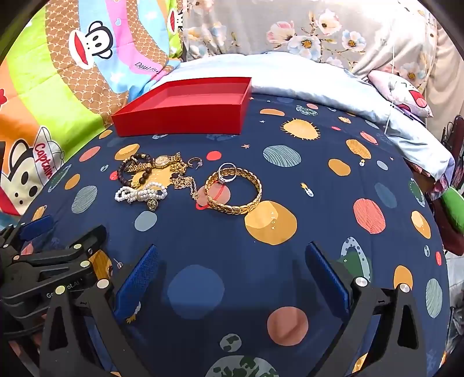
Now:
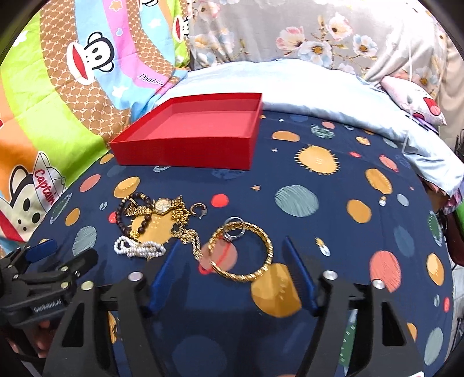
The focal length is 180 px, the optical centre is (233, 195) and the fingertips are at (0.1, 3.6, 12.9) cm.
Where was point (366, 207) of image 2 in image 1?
[346, 165]
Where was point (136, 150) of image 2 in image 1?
[136, 121]
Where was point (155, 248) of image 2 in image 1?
[157, 188]
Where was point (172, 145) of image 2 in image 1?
[169, 115]
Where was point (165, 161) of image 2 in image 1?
[163, 130]
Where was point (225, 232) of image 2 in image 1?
[220, 176]
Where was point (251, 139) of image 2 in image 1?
[242, 110]
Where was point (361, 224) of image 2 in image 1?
[342, 176]
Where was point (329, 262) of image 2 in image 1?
[312, 202]
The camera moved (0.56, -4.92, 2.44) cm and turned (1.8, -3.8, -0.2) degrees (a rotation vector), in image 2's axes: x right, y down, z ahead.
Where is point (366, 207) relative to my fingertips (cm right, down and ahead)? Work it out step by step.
Same point in image 1: (346, 165)
Lens distortion: too large to triangulate
Depth ≈ 17.7 cm
Right of the camera ≈ 16.5 cm
Down from the camera ≈ 1.5 cm
Offset = (right, down, depth) - fingertips = (16.5, 1.5, 17.7) - (0.1, 3.6, 12.9) = (16.4, -2.1, 4.8) cm
Is that point where the fingertips would close? no
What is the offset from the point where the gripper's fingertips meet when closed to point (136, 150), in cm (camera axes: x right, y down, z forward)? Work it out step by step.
Same point in image 1: (136, 121)
Lens distortion: too large to triangulate
Depth ≈ 24.5 cm
Right of the camera ≈ -15.1 cm
Down from the camera ≈ -7.1 cm
Offset = (right, down, depth) - fingertips = (-15.1, -7.1, 24.5) - (0.1, 3.6, 12.9) = (-15.2, -10.7, 11.6) cm
Is that point where the fingertips would close? no
